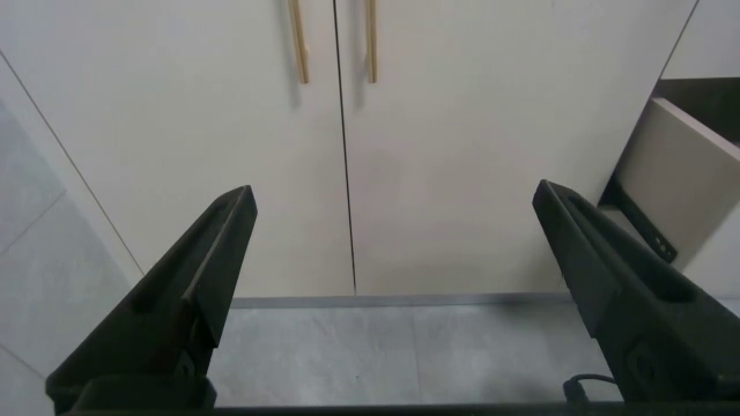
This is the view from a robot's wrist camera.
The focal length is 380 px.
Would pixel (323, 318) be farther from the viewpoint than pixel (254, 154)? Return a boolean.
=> true
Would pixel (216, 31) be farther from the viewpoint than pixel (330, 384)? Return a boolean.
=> false
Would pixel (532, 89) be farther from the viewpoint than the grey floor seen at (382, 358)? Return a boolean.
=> false
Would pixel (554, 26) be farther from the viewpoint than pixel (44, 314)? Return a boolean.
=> false
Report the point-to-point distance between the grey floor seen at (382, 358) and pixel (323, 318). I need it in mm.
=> 153 millimeters
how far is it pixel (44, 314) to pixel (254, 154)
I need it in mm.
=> 376 millimeters
